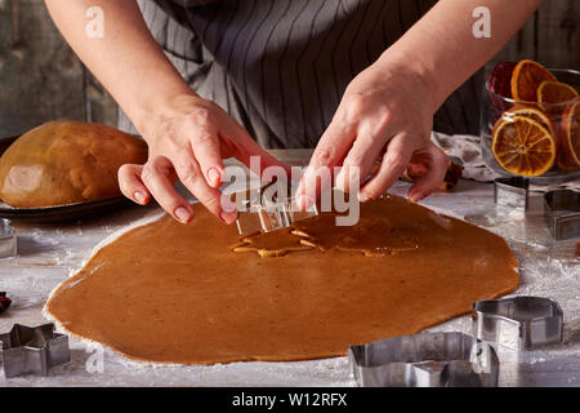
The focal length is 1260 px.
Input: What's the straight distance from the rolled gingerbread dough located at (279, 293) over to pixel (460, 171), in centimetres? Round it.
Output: 33 centimetres
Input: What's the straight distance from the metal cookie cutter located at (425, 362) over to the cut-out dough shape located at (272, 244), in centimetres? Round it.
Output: 25 centimetres
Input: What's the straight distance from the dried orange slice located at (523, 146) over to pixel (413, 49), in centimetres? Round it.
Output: 14 centimetres
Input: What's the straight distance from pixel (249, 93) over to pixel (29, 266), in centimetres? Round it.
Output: 39 centimetres
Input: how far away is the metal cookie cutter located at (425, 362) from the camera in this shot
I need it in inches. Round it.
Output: 36 inches
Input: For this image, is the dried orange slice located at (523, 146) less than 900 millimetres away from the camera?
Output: no
